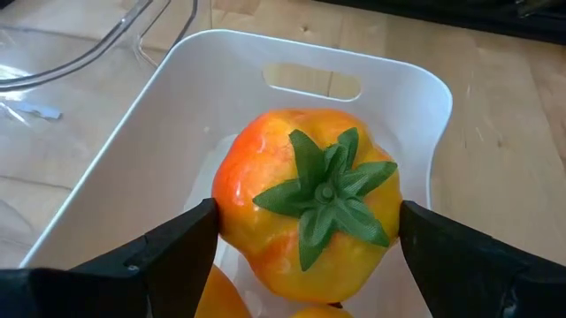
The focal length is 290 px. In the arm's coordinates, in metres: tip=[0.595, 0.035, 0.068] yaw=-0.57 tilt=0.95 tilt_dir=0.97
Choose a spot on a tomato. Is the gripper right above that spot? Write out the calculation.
Tomato: at (307, 193)
Where the gripper would land: (312, 212)
Offset right in the picture ≈ -0.004 m
Offset up in the picture ≈ -0.003 m
Picture right, in the arm's axes = (cos(yaw), sin(yaw)) = (cos(-0.57), sin(-0.57)) = (0.842, -0.540)
Picture up, in the arm's axes = (-sin(yaw), cos(yaw)) = (0.540, 0.842)
Move = offset right × picture right + offset up × picture up = -0.004 × (0.842, -0.540) + (-0.003) × (0.540, 0.842) = (-0.005, 0.000) m
New position = tip + move = (0.595, 0.035) + (-0.005, 0.000) = (0.590, 0.035) m
Distance to move = √((-0.005)² + 0.000²) = 0.005 m
Lined up (within 0.02 m)? 0.005 < 0.02, so yes
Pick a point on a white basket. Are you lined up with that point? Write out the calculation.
White basket: at (207, 93)
Where the gripper would land: (312, 212)
Offset right in the picture ≈ -0.055 m
Offset up in the picture ≈ 0.081 m
Picture right, in the arm's axes = (cos(yaw), sin(yaw)) = (cos(-0.57), sin(-0.57)) = (0.842, -0.540)
Picture up, in the arm's axes = (-sin(yaw), cos(yaw)) = (0.540, 0.842)
Move = offset right × picture right + offset up × picture up = -0.055 × (0.842, -0.540) + 0.081 × (0.540, 0.842) = (-0.003, 0.098) m
New position = tip + move = (0.595, 0.035) + (-0.003, 0.098) = (0.592, 0.133) m
Distance to move = √((-0.003)² + 0.098²) = 0.098 m
Lined up (within 0.02 m)? 0.098 ≥ 0.02, so no
